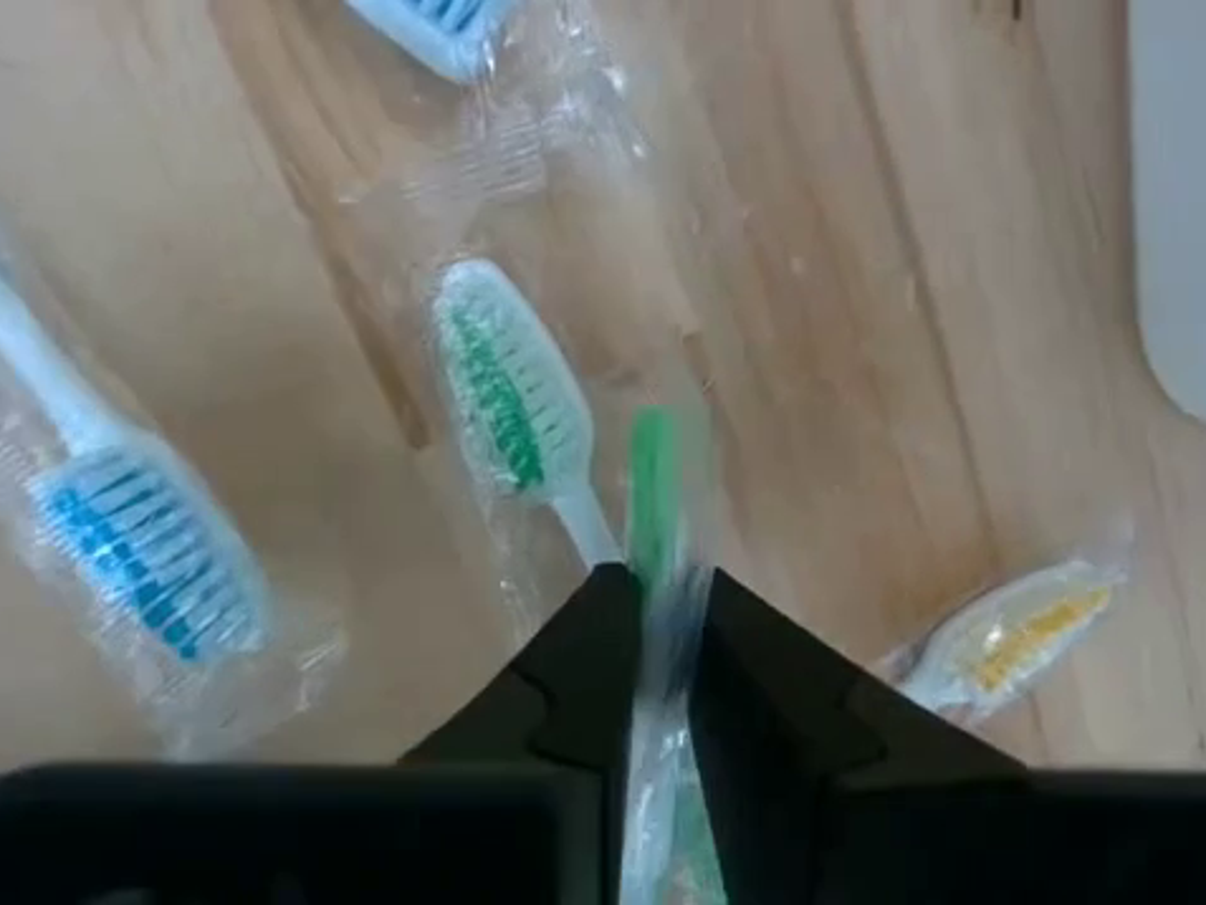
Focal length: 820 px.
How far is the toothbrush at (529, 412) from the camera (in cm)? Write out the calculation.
Physical size: about 1.7 cm
Endpoints: (461, 429), (584, 400)
Size in pixels = sqrt((584 - 461)^2 + (429 - 400)^2) = 126 px
Distance = focal length * physical size / size in pixels = 820 * 1.7 / 126 = 11.1 cm
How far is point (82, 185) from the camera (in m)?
0.098
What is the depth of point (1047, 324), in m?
0.126
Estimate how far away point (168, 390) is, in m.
0.104
